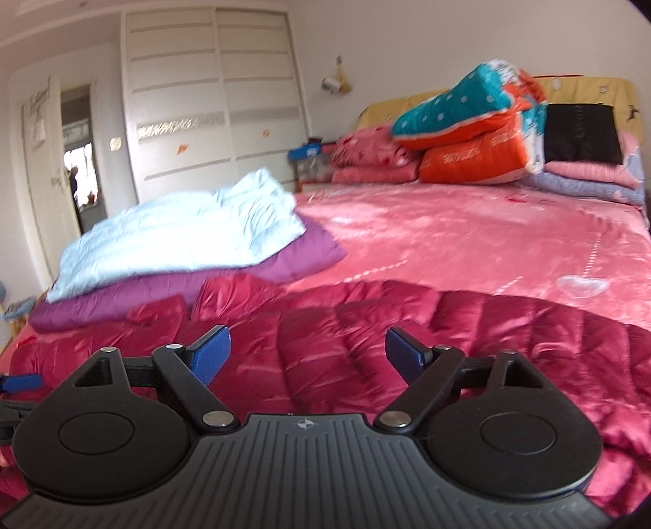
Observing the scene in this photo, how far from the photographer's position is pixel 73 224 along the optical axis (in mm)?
1645

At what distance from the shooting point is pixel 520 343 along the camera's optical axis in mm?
182

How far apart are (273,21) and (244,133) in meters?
1.220

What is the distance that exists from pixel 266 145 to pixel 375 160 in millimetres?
1205

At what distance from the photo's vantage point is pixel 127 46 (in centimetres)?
150.9

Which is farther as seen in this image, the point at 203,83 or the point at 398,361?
the point at 203,83

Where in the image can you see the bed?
(467, 236)

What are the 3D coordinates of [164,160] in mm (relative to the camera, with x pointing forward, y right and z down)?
(1899, -1103, -786)

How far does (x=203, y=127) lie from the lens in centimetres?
200.1

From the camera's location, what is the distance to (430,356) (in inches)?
3.72

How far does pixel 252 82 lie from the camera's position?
212.7 centimetres

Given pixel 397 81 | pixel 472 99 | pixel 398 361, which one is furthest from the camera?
pixel 397 81

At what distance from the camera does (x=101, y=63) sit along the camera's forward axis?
1.660 m

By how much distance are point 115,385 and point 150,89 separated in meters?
2.452

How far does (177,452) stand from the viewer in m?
0.046

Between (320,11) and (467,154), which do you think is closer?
(467,154)

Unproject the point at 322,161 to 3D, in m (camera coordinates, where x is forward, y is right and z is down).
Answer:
(2.153, 0.037, -0.799)

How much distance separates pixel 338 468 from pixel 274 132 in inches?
101.56
